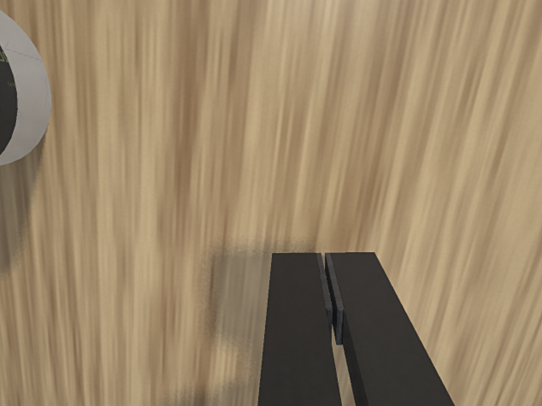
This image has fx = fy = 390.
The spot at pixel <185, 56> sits 4.5 in from the camera.
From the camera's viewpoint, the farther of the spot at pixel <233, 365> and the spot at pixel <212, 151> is the spot at pixel <233, 365>.
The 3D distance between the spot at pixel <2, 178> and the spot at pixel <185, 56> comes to 2.9 in.
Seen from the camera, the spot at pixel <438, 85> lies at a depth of 4.4 in.
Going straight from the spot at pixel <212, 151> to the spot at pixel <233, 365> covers 3.1 in.
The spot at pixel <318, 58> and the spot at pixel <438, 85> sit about 1.4 in from each other.
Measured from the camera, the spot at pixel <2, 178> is 5.1 in away.
